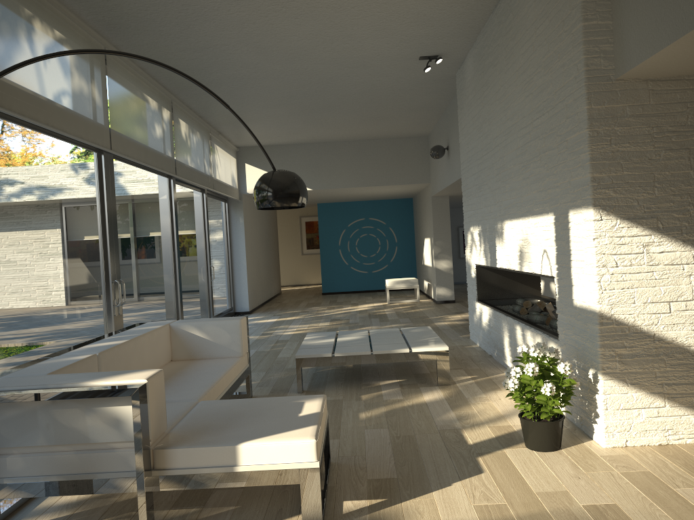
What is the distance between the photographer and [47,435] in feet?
8.10

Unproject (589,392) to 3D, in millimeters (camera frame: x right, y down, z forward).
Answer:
(1354, 784, 3358)

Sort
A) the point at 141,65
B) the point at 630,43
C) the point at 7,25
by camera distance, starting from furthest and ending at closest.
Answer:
the point at 141,65
the point at 7,25
the point at 630,43

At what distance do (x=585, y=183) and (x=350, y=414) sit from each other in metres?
2.13

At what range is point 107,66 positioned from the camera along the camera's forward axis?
5.22 metres

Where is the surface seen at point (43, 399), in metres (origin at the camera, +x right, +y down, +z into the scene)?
(-1.20, 0.58, 2.38)

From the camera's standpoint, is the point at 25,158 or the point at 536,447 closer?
the point at 536,447

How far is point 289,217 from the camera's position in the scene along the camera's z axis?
1821 centimetres

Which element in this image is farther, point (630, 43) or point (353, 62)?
point (353, 62)

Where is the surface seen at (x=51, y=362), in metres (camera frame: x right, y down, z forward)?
(-1.49, 0.56, 3.02)

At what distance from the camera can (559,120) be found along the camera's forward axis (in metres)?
3.59

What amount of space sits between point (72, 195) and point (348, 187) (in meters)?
6.71

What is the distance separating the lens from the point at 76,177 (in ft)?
15.3

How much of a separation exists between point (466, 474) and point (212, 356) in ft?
7.25

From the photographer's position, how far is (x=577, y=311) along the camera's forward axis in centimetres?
348

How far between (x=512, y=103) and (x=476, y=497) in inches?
120

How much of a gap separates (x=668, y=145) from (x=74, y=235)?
4055 millimetres

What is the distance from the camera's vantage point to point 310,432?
2.56m

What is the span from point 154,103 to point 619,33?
485 centimetres

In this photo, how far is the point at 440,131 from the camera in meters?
9.33

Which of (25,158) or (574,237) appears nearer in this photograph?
(574,237)

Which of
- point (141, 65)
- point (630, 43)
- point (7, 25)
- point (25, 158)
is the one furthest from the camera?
point (141, 65)

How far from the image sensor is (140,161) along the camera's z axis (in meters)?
5.88
